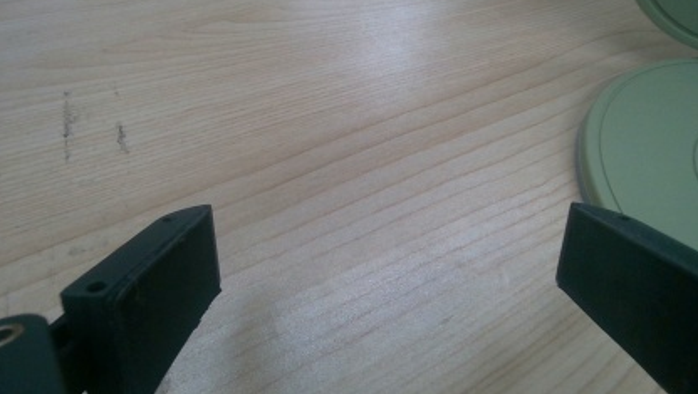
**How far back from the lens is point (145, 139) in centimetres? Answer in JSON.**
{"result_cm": 15.2}

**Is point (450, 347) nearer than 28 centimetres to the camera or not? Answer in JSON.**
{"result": true}

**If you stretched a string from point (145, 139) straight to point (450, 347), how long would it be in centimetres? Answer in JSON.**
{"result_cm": 14.2}

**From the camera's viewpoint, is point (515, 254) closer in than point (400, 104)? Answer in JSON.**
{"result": true}

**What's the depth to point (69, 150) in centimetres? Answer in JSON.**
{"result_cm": 14.8}

